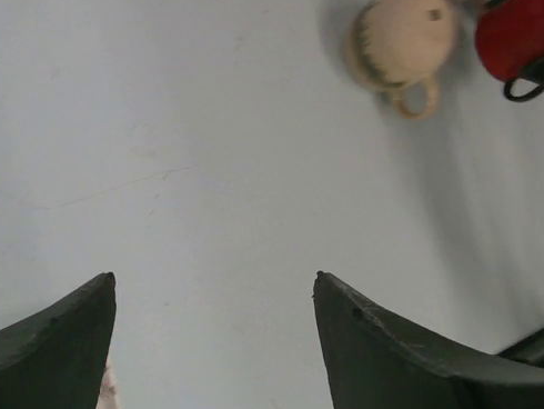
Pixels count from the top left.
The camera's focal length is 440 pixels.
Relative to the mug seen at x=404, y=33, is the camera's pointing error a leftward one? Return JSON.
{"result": "yes"}
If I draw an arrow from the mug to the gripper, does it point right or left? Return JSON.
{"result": "left"}
